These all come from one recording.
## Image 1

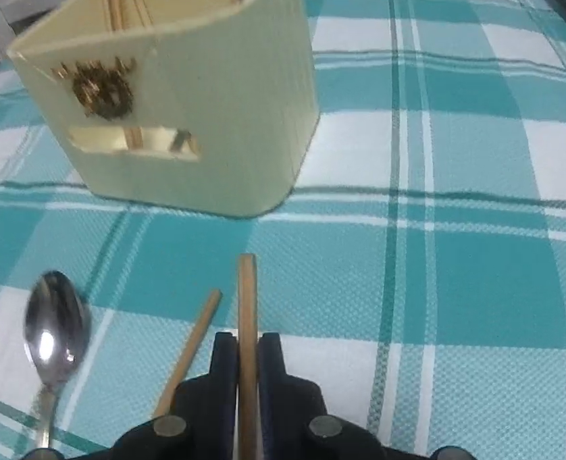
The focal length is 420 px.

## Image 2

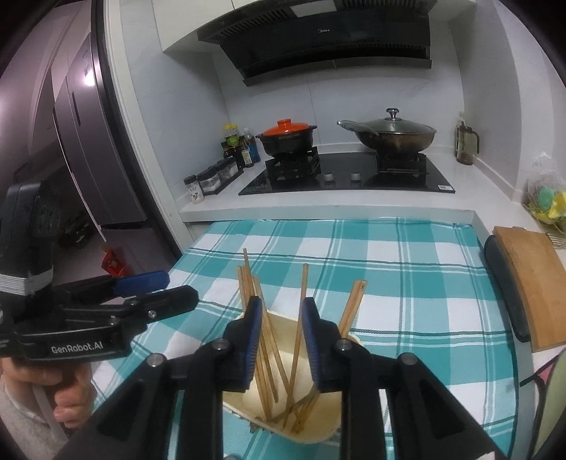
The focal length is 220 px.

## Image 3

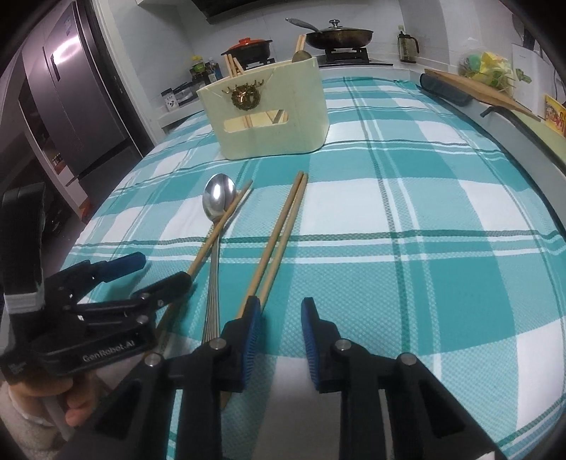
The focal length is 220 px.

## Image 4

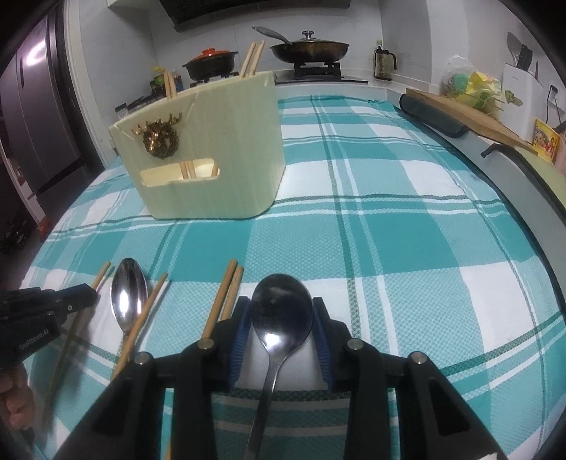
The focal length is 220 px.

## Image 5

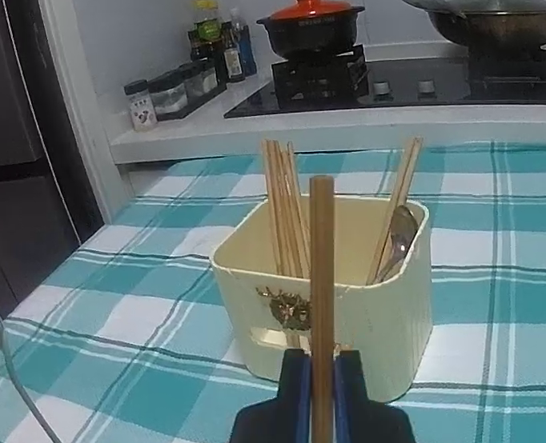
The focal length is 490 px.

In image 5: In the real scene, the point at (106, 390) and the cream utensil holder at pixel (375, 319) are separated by 11.2 inches, point to point.
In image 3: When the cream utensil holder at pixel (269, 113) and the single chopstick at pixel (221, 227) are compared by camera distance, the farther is the cream utensil holder.
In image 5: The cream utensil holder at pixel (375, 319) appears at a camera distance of 13.0 inches.
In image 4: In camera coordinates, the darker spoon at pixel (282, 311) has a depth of 4.3 inches.
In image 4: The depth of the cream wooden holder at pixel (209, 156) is 6.1 inches.
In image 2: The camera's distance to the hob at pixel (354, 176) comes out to 24.9 inches.
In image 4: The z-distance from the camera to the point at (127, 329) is 5.0 inches.
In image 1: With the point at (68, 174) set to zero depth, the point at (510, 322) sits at -4.7 inches.
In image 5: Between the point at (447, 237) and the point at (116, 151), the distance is 29.3 inches.
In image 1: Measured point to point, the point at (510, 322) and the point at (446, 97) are 7.2 inches apart.
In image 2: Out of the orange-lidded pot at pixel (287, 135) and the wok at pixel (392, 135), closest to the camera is the wok.
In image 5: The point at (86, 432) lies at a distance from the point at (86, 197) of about 28.5 inches.
